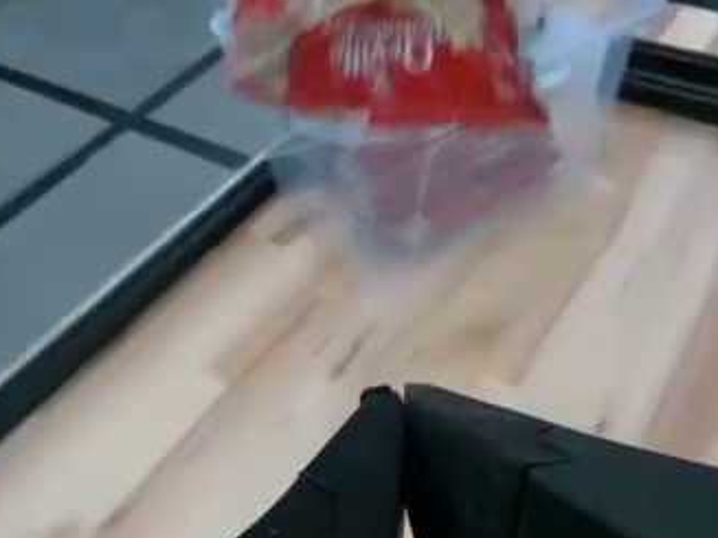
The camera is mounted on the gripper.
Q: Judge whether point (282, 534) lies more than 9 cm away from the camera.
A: Nope.
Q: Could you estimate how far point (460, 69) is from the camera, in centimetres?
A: ~40.1 cm.
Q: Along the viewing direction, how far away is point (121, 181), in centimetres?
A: ~200.4 cm.
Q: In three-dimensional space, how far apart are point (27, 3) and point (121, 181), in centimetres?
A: ~146.2 cm.
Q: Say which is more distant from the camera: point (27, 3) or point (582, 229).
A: Point (27, 3).
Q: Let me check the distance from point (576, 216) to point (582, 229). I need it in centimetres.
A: ~1.5 cm.
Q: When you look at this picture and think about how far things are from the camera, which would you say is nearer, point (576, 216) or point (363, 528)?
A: Point (363, 528).
